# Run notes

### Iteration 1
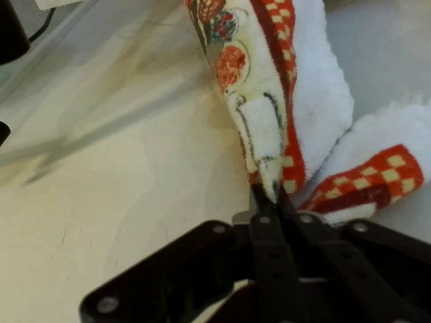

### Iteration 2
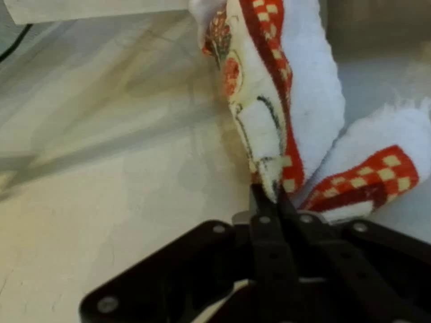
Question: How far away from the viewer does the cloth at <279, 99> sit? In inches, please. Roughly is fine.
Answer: 6 in

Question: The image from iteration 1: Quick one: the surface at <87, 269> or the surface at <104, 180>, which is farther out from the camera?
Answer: the surface at <104, 180>

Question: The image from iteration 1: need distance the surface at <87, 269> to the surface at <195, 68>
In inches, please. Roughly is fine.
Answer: 11 in

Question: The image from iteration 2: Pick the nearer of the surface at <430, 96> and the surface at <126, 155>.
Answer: the surface at <430, 96>

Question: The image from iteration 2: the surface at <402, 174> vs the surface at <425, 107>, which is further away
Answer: the surface at <425, 107>

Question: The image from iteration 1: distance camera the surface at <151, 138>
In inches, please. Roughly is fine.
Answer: 14 in

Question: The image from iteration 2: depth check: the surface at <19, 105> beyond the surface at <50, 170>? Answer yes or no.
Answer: yes

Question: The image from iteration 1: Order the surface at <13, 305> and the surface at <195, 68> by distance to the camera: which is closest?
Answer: the surface at <13, 305>

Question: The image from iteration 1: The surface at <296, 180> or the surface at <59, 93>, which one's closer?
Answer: the surface at <296, 180>

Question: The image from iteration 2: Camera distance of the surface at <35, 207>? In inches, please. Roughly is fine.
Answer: 13 in

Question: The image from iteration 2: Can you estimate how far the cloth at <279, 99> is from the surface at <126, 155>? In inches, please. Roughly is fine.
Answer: 9 in

